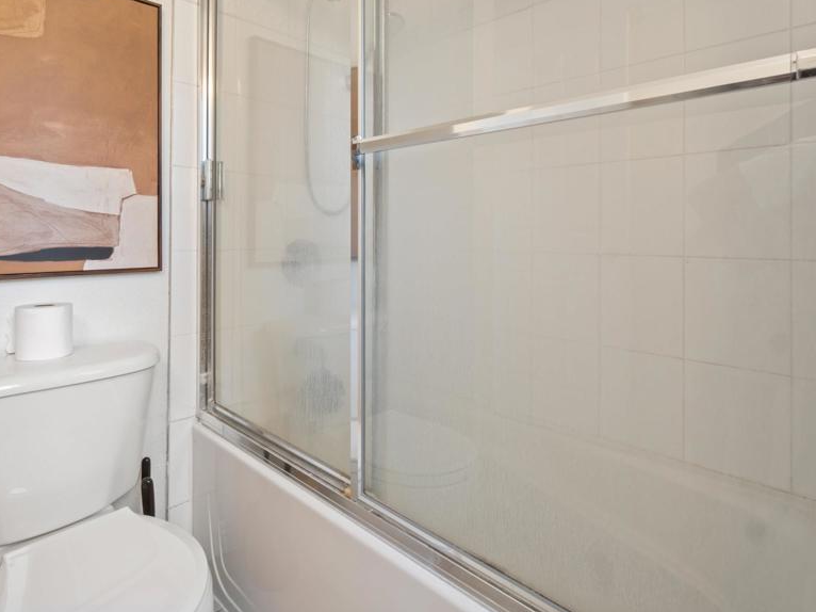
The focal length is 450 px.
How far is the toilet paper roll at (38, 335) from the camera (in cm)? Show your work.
Endpoints: (12, 332), (73, 332)
Actual span ≈ 14.0 cm
Span in the image = 73 − 12 = 61 px
Depth = focal length × actual span / span in the image = 450 × 14.0 / 61 = 103.3 cm
